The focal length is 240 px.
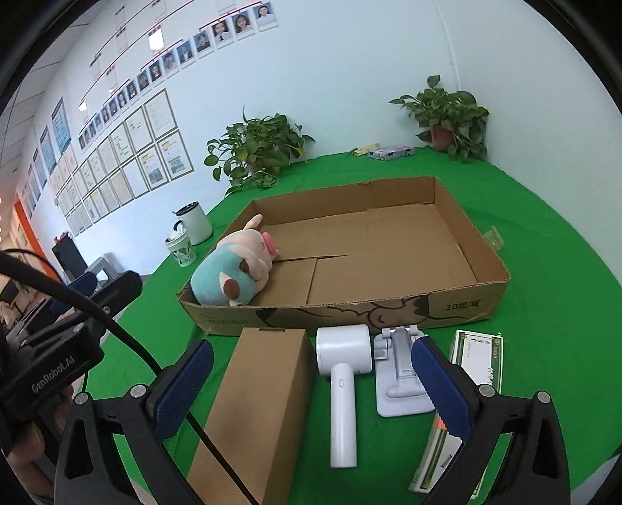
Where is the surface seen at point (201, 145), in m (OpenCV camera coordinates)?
(-0.703, -0.795, 1.257)

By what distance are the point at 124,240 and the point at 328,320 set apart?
2515mm

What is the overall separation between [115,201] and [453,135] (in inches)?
101.65

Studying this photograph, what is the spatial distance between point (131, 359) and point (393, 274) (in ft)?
1.607

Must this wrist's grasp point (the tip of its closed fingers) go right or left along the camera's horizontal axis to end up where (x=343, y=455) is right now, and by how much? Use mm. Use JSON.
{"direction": "right", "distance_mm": 26}

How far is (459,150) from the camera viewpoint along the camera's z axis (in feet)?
2.625

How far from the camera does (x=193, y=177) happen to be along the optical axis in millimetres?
1402

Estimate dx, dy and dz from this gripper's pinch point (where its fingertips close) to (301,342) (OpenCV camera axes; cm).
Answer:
(-1.1, 3.4, 10.0)

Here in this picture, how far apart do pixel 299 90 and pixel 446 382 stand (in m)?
1.371

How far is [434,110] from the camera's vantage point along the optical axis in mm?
780

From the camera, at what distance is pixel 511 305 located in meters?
0.255

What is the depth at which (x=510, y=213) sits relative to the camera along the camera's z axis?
0.427 meters

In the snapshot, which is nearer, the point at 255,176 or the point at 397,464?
the point at 397,464

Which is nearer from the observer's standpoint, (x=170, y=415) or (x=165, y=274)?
(x=170, y=415)

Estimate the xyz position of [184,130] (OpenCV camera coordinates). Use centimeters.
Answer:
(-82.1, -90.4, 119.1)

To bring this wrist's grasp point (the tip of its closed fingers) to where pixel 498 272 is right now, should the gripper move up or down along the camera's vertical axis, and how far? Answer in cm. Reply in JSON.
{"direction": "up", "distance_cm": 3.4}

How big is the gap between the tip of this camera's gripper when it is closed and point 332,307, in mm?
126

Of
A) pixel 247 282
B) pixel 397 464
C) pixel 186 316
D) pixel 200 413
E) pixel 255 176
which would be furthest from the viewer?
pixel 255 176

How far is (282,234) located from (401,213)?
279 millimetres

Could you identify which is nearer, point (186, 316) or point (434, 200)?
point (186, 316)

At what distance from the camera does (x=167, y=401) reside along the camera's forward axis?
61mm

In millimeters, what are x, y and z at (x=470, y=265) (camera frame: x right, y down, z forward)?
(255, -8, 324)

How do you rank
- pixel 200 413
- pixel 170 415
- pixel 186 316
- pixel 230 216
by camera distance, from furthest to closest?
pixel 230 216, pixel 186 316, pixel 200 413, pixel 170 415

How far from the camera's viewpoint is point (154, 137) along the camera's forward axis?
1.220 m

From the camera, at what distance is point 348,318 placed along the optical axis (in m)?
0.264

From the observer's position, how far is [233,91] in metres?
1.027

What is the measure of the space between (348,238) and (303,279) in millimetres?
134
